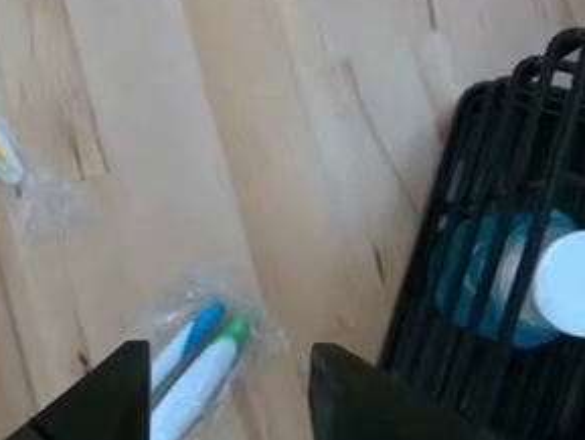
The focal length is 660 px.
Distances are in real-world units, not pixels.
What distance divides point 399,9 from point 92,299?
0.157 meters

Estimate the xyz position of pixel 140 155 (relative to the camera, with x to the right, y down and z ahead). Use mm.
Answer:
(-59, -25, 249)

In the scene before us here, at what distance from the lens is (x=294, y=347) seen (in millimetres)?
248

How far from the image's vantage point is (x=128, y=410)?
0.256 ft

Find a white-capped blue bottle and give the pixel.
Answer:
(543, 278)

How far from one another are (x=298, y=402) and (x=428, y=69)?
13.0 cm

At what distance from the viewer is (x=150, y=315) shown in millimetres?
246

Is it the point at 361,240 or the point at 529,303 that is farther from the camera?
the point at 361,240

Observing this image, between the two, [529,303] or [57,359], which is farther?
[57,359]

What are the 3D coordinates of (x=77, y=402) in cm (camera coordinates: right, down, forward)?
(-2.6, 2.2, 7.7)

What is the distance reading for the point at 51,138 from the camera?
247mm

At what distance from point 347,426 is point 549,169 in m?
0.094

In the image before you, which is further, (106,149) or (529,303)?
(106,149)

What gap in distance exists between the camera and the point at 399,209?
0.826 feet

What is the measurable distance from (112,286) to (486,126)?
0.144 metres

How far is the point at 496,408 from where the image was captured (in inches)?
9.23

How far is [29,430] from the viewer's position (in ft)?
0.226

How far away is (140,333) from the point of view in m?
0.246
